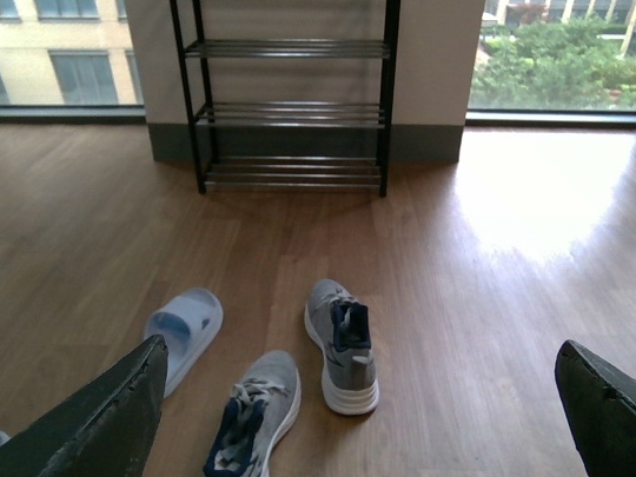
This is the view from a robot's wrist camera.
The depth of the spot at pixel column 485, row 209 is 47.8 in.
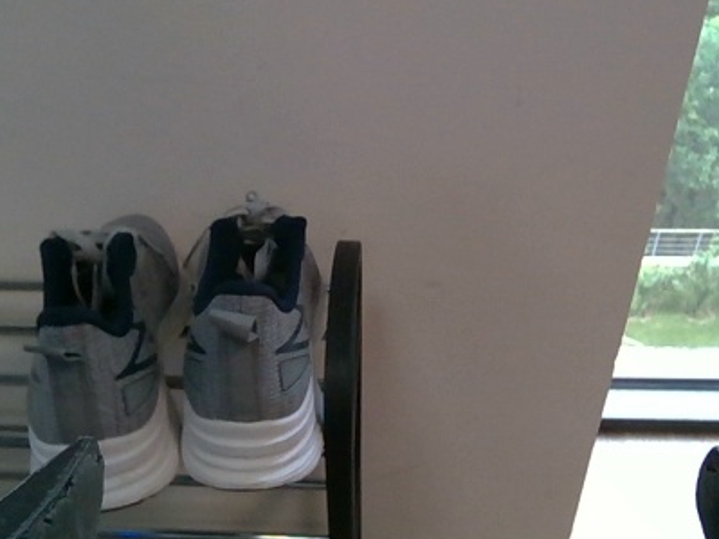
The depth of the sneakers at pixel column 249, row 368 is 14.3 in.
